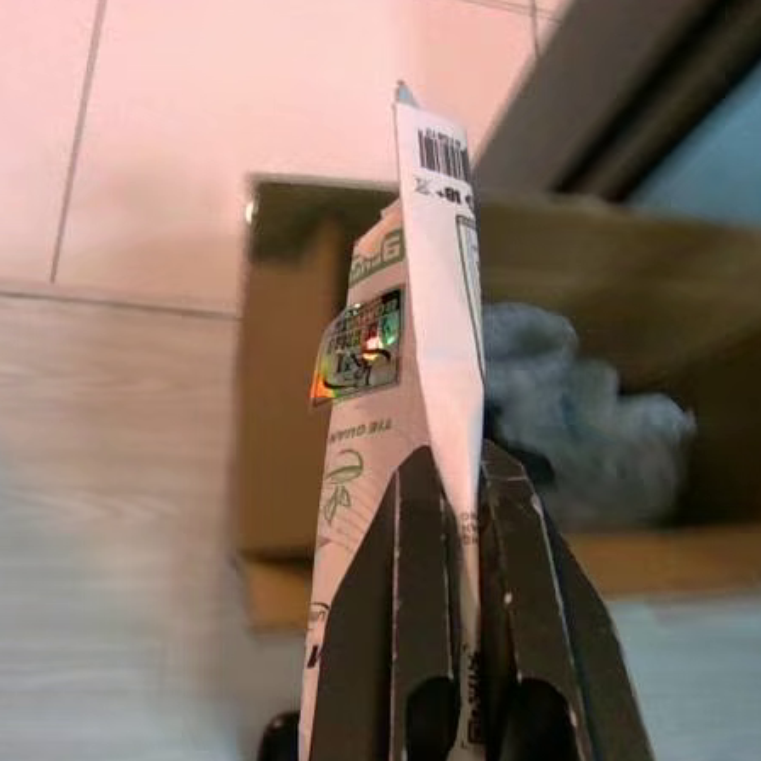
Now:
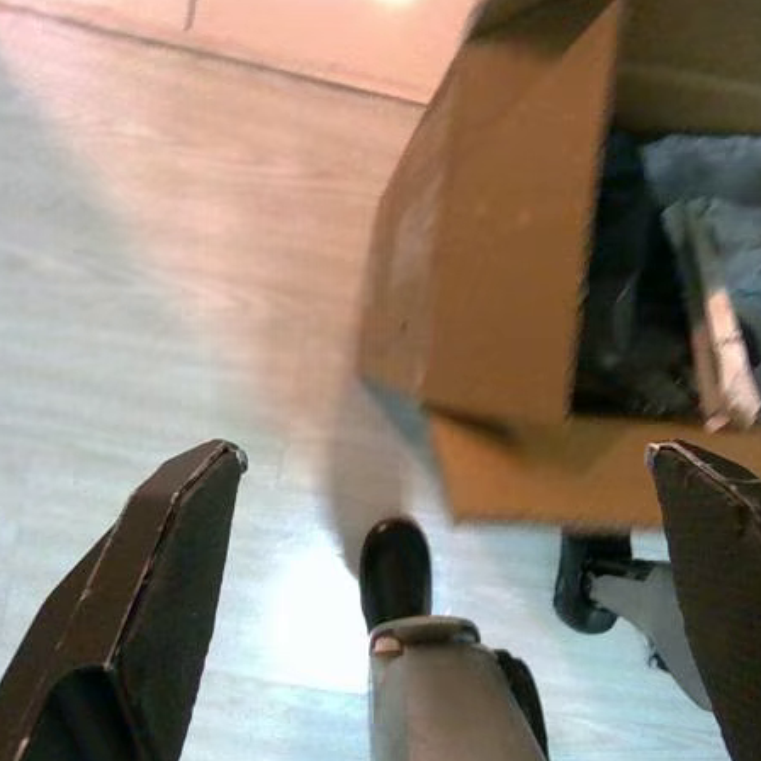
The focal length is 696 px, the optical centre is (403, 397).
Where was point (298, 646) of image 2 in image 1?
out of view
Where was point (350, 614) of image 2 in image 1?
out of view
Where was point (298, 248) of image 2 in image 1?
[164, 454]
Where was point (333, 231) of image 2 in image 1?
[196, 434]
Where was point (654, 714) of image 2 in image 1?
out of view
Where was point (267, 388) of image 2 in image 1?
[143, 590]
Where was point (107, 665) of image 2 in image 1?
on the gripper
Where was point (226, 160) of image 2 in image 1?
[92, 385]
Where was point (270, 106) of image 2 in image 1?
[130, 335]
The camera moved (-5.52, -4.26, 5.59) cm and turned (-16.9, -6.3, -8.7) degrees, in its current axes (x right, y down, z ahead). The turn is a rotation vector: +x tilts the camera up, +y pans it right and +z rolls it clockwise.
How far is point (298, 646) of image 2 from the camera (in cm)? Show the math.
Same point in image 1: out of view, so can't triangulate
Depth ≈ 64.6 cm
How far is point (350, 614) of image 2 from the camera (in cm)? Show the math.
Same point in image 1: out of view, so can't triangulate
Depth ≈ 65.0 cm
